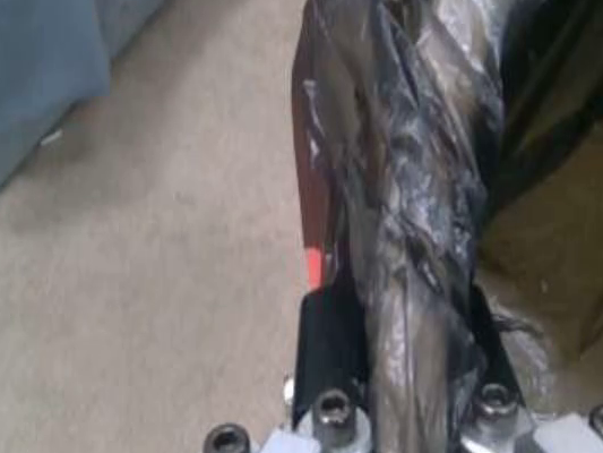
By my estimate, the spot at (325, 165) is 0.143 m from the camera.
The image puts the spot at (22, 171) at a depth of 0.566 m.
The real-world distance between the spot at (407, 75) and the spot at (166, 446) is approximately 0.405 m.
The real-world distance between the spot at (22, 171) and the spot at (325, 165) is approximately 0.509 m.
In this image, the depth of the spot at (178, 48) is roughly 0.691 m.
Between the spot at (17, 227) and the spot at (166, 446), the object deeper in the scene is the spot at (17, 227).
